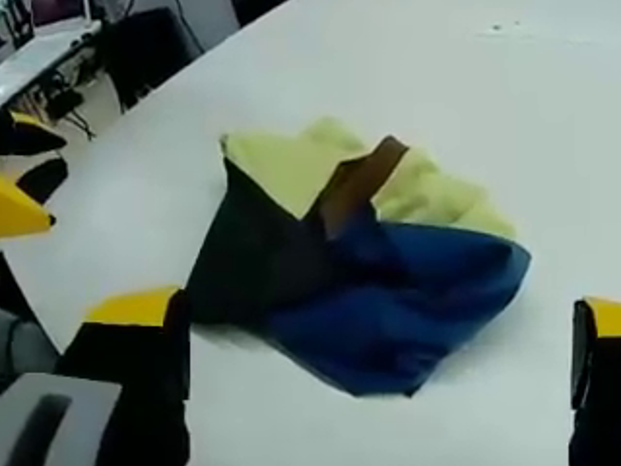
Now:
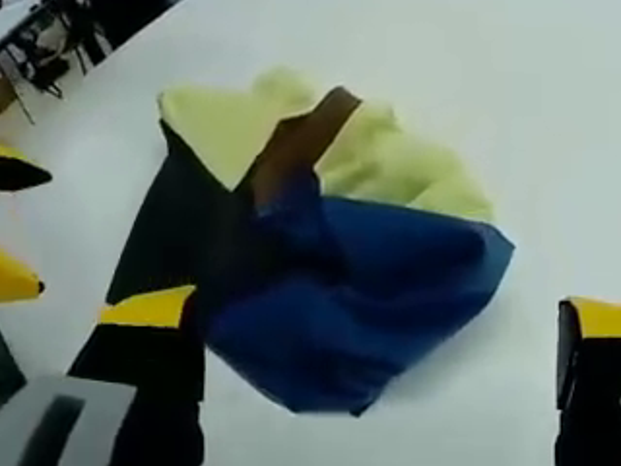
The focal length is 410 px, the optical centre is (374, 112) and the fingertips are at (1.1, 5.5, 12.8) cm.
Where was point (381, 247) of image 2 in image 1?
[431, 258]
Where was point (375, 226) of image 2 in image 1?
[425, 242]
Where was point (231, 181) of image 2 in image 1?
[300, 211]
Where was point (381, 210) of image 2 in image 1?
[428, 231]
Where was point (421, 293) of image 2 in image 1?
[462, 292]
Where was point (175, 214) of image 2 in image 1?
[241, 238]
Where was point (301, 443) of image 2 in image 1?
[358, 423]
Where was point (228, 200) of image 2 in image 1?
[296, 227]
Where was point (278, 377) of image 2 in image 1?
[343, 367]
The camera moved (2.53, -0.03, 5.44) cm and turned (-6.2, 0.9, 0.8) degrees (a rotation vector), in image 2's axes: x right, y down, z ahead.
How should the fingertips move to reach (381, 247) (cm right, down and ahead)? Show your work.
Match in image 1: (431, 258)
Lens distortion: too large to triangulate
Estimated depth ≈ 14.9 cm
Right of the camera ≈ 0.3 cm
Down from the camera ≈ 5.1 cm
From the fingertips = (right, down, depth) − fingertips = (0.3, 5.1, 14.9) − (1.1, 5.5, 12.8) = (-0.8, -0.4, 2.1) cm
Between the fingers? no
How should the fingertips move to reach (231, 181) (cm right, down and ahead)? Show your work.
Match in image 1: (300, 211)
Lens distortion: too large to triangulate
Estimated depth ≈ 21.7 cm
Right of the camera ≈ -8.0 cm
Down from the camera ≈ 3.9 cm
From the fingertips = (right, down, depth) − fingertips = (-8.0, 3.9, 21.7) − (1.1, 5.5, 12.8) = (-9.1, -1.6, 8.9) cm
Between the fingers? no
